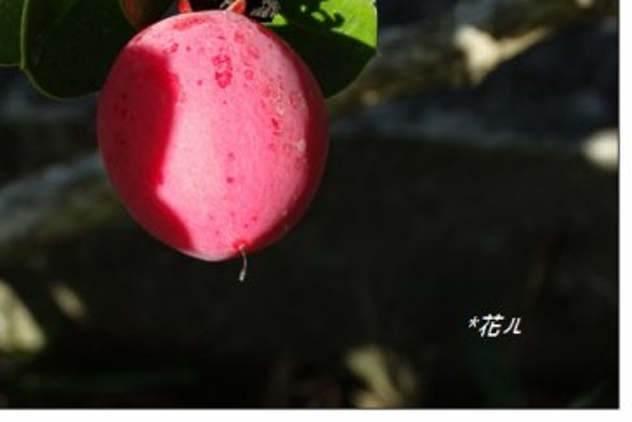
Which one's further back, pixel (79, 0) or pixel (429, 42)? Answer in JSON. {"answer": "pixel (429, 42)"}
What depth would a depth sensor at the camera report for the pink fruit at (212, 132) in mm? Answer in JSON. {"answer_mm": 318}
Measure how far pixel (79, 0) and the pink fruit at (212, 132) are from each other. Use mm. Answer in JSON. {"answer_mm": 26}
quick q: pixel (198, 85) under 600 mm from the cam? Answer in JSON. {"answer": true}
